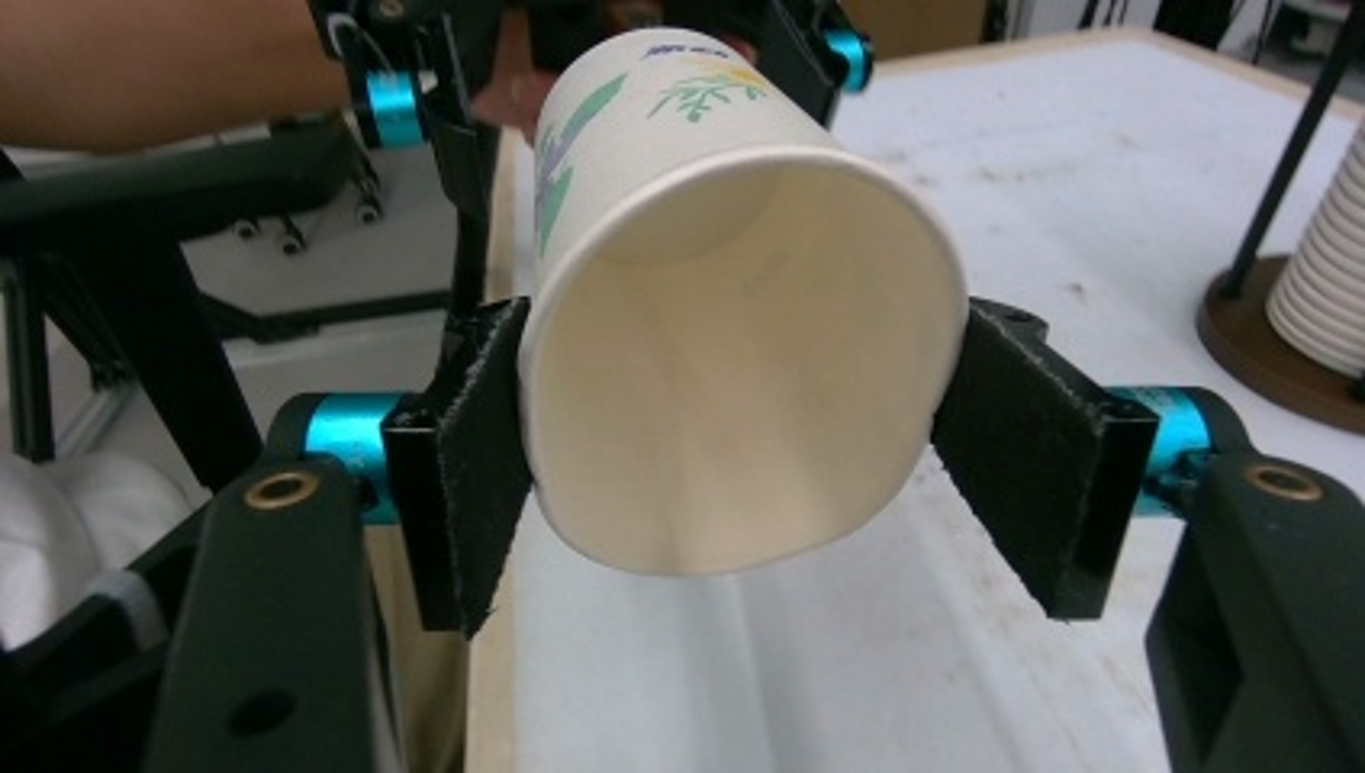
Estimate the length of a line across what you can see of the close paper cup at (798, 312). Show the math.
Actual size ≈ 5.5 cm
Endpoints: (535, 290), (961, 327)
Apparent size = √((961 - 535)² + (327 - 290)²) = 428 px
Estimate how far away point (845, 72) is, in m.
0.158
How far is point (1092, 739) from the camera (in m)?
0.176
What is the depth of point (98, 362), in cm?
141.9
